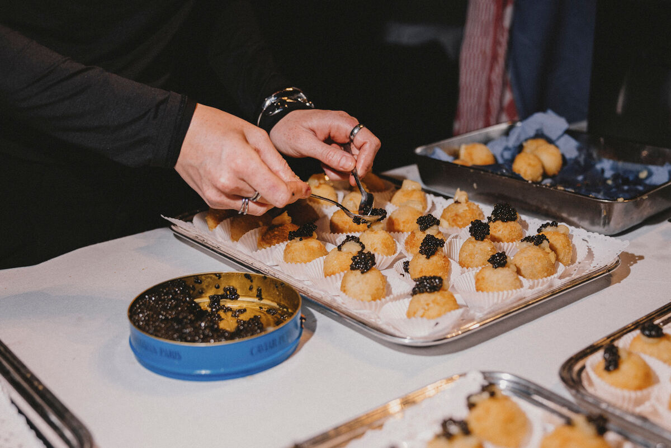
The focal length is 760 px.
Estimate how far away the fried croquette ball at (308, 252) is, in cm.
69.6
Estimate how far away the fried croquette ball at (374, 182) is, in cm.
88.2
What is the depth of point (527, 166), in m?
0.905
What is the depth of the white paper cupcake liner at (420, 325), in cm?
56.4
